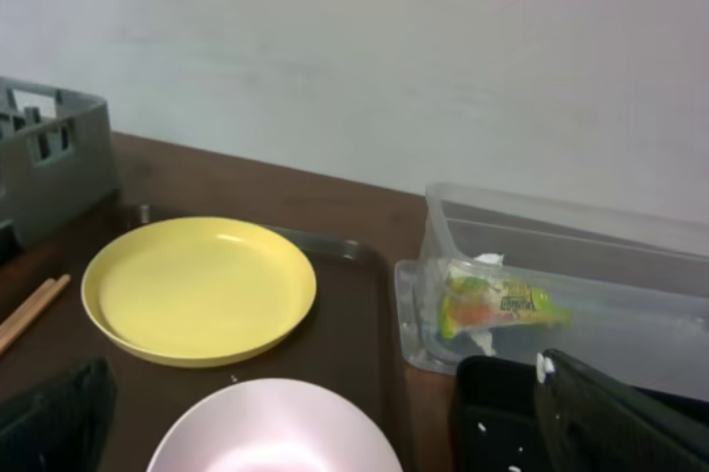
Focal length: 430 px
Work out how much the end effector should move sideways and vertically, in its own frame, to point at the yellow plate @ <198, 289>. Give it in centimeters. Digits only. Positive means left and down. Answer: +10.2, +12.2
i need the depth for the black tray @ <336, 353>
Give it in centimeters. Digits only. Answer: 32.5
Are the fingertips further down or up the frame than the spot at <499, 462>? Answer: up
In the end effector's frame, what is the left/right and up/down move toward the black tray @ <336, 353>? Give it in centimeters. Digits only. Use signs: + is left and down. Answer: -1.4, +14.7
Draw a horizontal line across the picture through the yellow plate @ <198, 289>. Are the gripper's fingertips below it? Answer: yes
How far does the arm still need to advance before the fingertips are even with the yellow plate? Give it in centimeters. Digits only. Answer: 23.8
